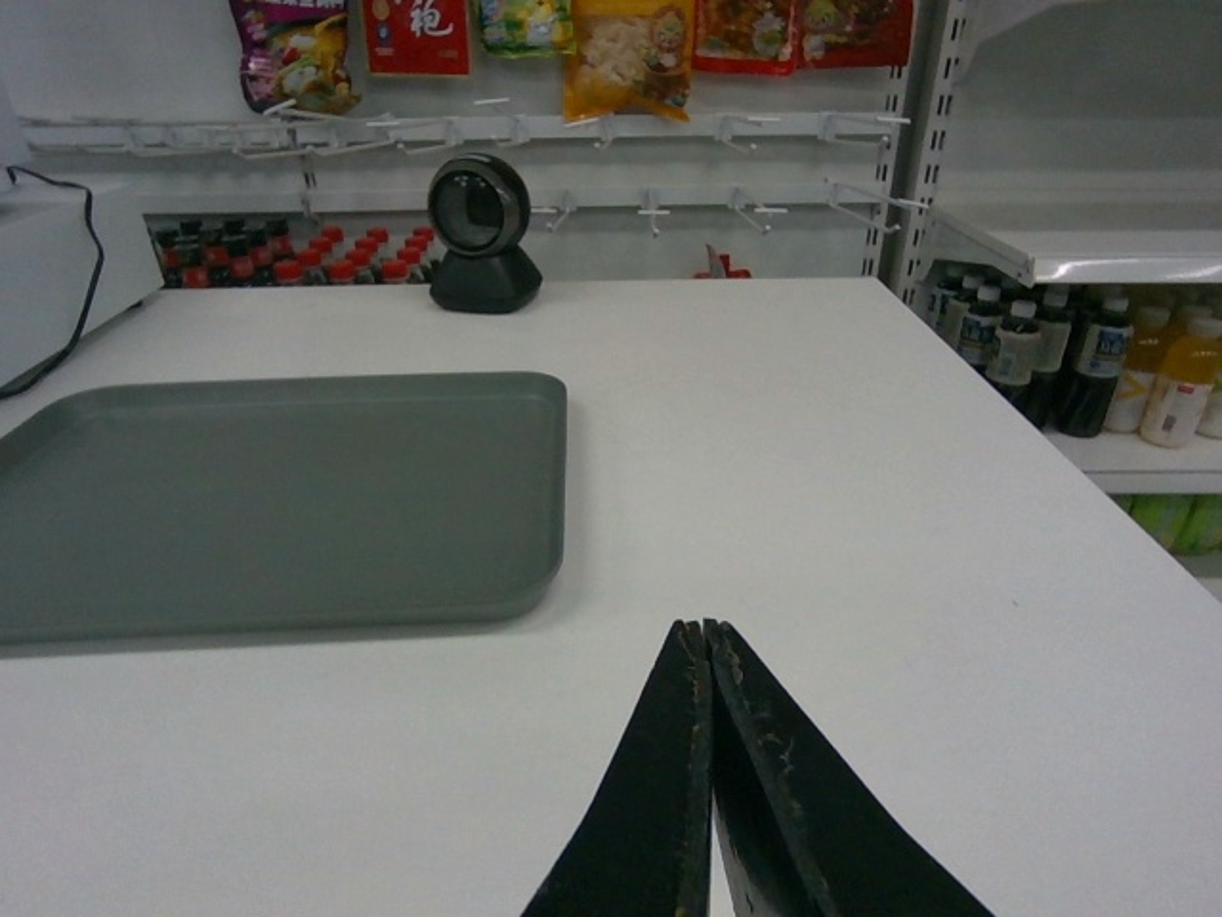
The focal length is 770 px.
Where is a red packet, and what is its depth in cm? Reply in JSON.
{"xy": [413, 37], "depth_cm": 107.4}
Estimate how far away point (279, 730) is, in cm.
30.0
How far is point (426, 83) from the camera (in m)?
1.127
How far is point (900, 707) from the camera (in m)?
0.309
